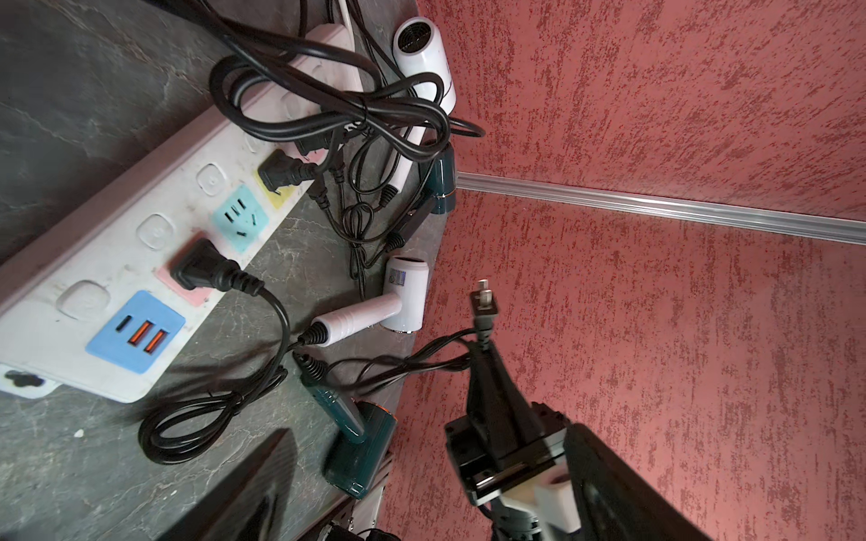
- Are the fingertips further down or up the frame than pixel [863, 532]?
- Up.
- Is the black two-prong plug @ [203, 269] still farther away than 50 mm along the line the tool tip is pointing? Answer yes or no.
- Yes.
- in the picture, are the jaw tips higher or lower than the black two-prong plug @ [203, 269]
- Lower.
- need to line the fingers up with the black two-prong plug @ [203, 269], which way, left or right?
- Left.
